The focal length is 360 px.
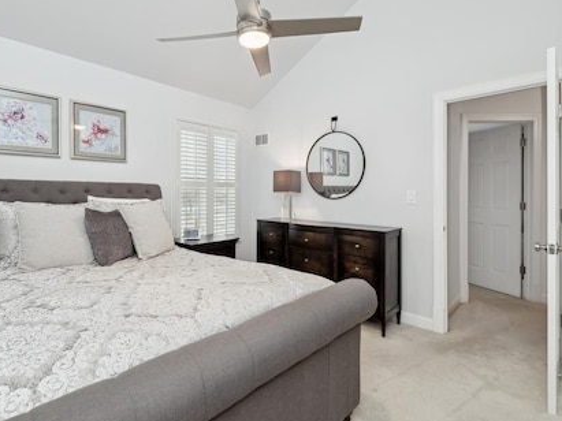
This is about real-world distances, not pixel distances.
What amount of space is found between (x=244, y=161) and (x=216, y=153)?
0.49 metres

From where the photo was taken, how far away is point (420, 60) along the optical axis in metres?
3.38

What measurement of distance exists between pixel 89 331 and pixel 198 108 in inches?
130

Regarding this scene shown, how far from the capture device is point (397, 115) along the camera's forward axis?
3.55 meters

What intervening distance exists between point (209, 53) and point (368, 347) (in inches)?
121

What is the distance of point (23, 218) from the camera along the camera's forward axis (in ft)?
6.99

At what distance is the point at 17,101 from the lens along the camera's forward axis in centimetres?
259

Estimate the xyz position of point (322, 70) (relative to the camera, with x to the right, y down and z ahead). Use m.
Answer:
(0.44, -1.59, 4.05)

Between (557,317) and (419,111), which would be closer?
(557,317)

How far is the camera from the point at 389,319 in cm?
348

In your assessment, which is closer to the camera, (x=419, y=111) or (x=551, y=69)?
(x=551, y=69)

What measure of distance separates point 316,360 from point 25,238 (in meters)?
1.85

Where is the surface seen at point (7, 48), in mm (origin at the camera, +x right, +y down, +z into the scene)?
(-2133, -1263, 2527)

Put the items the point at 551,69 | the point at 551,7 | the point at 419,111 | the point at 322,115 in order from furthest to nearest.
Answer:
1. the point at 322,115
2. the point at 419,111
3. the point at 551,7
4. the point at 551,69

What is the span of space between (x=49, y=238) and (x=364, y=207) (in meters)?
2.85

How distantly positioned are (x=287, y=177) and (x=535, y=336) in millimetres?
2631

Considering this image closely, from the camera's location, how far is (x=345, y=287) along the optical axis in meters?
1.91

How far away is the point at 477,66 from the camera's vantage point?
309cm

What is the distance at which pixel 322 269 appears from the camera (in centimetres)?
357

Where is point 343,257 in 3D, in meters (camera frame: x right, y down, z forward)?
(0.56, 0.43, 3.43)

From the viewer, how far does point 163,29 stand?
297cm

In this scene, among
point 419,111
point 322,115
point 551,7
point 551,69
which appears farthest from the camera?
point 322,115

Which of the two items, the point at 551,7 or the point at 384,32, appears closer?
the point at 551,7
